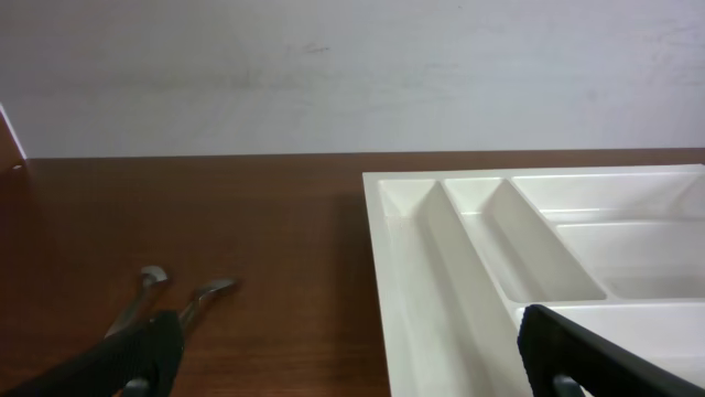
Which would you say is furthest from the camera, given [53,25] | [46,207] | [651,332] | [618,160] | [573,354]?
[618,160]

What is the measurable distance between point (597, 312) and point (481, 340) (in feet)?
0.280

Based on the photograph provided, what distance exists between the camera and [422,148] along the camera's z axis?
620 millimetres

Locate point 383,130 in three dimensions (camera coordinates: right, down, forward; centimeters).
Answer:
(5.1, -11.6, 60.4)

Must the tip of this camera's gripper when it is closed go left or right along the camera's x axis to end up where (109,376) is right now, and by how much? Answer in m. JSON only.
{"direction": "left", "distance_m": 0.046}

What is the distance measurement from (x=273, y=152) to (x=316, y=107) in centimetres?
10.9

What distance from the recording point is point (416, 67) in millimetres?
559

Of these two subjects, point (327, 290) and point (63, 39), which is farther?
point (63, 39)

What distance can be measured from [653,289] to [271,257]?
37.7cm

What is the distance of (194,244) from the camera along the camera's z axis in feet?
1.319

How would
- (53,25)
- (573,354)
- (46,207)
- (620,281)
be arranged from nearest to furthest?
(573,354) < (620,281) < (46,207) < (53,25)

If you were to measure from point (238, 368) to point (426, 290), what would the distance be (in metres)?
0.178

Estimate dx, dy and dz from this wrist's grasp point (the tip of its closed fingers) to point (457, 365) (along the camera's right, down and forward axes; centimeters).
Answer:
(8.1, 9.4, 17.8)

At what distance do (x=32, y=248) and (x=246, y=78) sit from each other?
1.151 feet

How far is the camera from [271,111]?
58.4cm

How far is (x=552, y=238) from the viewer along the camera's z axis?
33.7 cm

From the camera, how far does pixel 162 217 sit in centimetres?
45.0

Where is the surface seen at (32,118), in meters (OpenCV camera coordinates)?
(-0.523, -0.132, 0.576)

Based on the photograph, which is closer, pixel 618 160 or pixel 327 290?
pixel 327 290

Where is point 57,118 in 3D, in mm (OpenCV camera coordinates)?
(-483, -132, 577)

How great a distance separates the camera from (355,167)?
0.573 metres

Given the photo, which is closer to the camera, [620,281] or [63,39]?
[620,281]

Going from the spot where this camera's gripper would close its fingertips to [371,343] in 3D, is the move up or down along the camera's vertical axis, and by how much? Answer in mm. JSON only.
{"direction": "down", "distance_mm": 83}

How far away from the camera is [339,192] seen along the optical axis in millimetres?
502

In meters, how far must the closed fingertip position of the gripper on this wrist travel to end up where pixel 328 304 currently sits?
0.239

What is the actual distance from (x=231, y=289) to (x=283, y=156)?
0.311 m

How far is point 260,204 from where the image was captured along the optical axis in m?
0.477
